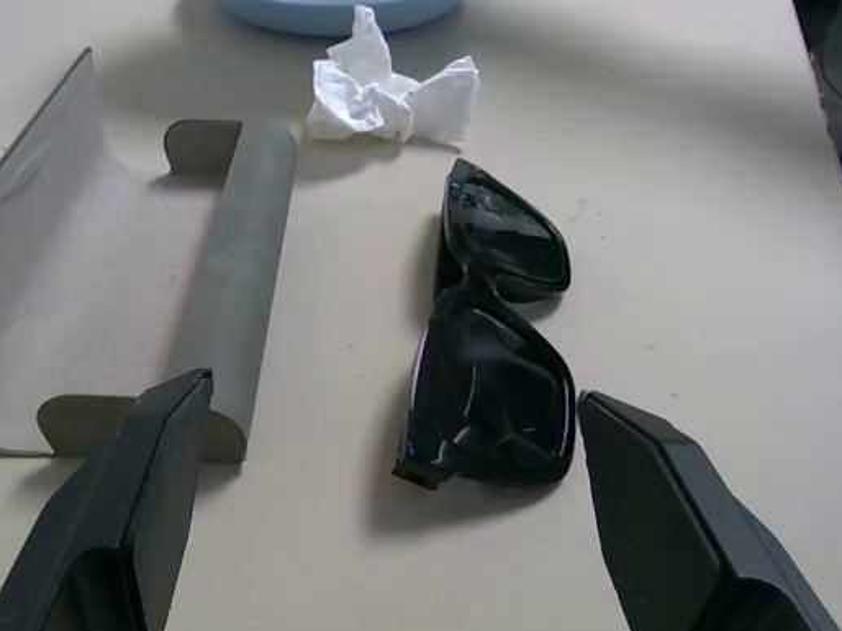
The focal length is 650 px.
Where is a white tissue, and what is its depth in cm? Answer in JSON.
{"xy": [359, 89], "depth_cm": 29.1}
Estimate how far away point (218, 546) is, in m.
0.17
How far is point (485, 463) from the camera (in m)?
0.18
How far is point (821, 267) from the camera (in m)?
0.25
